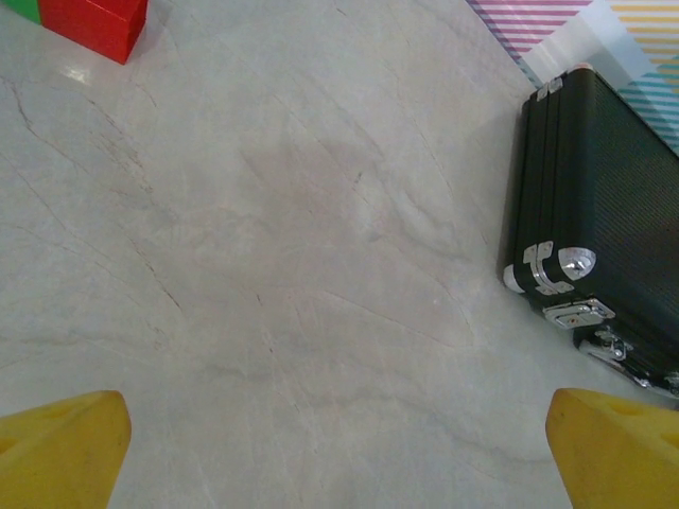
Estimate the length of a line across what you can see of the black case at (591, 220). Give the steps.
Actual span ≈ 23.2 cm
Opposite edges: (591, 68), (591, 353)
Apparent span = 353 - 68 = 285 px
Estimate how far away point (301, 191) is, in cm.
25.1
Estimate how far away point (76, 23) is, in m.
0.198
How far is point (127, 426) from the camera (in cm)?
9.6
